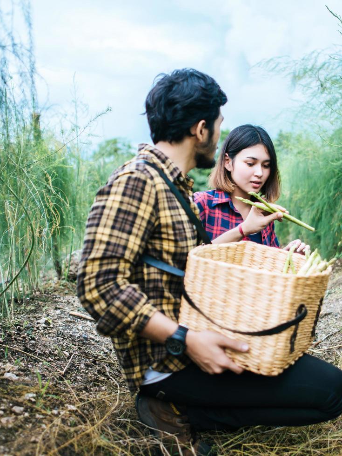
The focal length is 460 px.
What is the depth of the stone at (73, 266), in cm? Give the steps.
Edge pixels: (74, 250), (68, 280)
Real size: about 29.8 cm
Size in the image = sqrt((74 - 68)^2 + (280 - 250)^2) = 31 px
Depth = focal length * real size / size in the image = 460 * 29.8 / 31 = 442.2 cm
